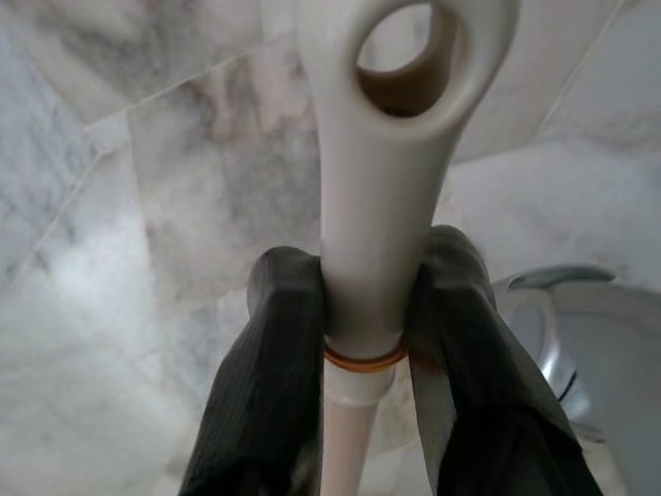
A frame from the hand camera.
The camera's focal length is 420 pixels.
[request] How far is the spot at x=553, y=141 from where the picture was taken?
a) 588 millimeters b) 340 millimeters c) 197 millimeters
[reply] a) 588 millimeters
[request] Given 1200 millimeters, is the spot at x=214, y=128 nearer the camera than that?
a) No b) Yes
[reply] b) Yes
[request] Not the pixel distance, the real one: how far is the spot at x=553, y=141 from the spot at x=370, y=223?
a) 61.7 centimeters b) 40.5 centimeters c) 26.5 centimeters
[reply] a) 61.7 centimeters
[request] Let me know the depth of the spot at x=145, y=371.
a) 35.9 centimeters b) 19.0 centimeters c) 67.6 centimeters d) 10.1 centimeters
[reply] c) 67.6 centimeters
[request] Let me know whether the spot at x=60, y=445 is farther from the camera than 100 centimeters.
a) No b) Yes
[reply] a) No
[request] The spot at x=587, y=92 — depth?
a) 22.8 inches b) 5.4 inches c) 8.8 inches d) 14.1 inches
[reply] a) 22.8 inches
